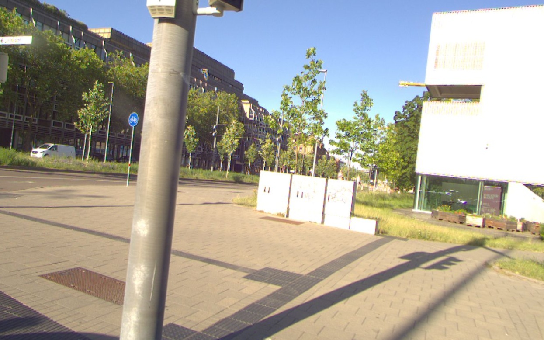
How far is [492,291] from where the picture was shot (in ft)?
23.0

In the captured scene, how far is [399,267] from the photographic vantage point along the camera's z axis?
26.5 feet

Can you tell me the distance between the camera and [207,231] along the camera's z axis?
936cm

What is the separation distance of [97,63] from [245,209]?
52.3 m

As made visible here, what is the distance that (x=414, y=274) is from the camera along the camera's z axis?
300 inches

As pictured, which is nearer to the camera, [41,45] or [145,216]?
[145,216]

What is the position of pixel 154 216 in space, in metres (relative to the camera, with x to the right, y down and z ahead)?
(-3.01, 1.14, 10.72)

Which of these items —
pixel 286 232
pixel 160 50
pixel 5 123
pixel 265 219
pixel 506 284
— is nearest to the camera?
pixel 160 50

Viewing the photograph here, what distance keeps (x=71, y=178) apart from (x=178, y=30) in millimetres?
19939

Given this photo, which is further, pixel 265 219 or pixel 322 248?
pixel 265 219

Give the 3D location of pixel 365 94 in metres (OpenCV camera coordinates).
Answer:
(6.89, -5.45, 33.20)

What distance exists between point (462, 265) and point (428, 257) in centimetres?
69

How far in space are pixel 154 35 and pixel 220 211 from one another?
1105cm

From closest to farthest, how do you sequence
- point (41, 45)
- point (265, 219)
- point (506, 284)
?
point (506, 284), point (265, 219), point (41, 45)

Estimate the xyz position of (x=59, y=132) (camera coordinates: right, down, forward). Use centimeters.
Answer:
(-3394, -583, 6565)

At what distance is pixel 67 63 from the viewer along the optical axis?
50.1m

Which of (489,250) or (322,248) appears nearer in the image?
(322,248)

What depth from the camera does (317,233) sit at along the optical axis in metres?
11.5

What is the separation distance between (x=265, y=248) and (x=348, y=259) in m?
1.53

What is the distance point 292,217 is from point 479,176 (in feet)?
66.1

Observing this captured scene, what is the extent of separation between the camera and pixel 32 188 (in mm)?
14073

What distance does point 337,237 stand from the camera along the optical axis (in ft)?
37.2

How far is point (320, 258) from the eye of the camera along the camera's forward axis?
26.2 feet
